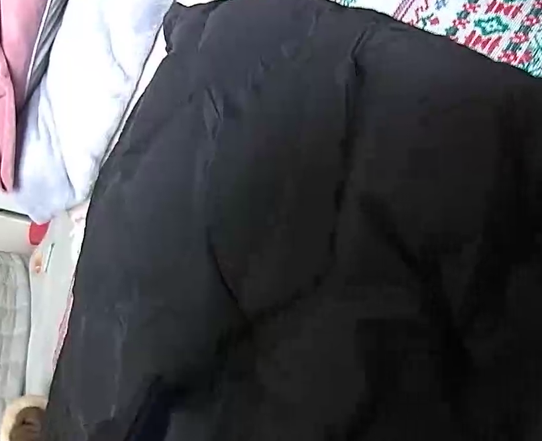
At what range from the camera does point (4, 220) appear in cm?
191.5

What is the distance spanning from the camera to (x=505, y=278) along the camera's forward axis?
0.073 metres

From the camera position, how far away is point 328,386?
9.0cm

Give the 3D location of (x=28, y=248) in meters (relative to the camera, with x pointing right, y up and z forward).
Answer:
(-1.229, -0.108, 1.815)

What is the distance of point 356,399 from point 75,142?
493 mm

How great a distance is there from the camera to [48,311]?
3.035 ft

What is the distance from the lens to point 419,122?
96 millimetres

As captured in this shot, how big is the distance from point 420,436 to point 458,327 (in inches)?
0.97

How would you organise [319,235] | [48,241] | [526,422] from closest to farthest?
1. [526,422]
2. [319,235]
3. [48,241]

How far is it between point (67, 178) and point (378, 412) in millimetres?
533

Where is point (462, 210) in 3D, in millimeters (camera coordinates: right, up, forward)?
(42, 3, 84)

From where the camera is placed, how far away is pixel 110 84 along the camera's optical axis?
42.5 cm

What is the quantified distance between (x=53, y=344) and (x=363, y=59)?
0.906 metres

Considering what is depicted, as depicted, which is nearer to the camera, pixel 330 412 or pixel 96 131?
pixel 330 412

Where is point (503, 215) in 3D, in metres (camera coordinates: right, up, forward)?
(0.049, 0.002, 0.077)

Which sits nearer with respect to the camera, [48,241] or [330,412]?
[330,412]

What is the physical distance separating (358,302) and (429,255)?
0.067 ft

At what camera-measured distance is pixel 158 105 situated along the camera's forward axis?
0.620 ft

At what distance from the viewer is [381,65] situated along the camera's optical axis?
111mm

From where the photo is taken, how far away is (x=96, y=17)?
0.373 meters

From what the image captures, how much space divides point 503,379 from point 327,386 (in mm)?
41

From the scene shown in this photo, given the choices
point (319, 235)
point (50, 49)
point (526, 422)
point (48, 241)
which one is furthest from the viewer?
point (48, 241)

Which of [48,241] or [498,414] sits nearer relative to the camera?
[498,414]
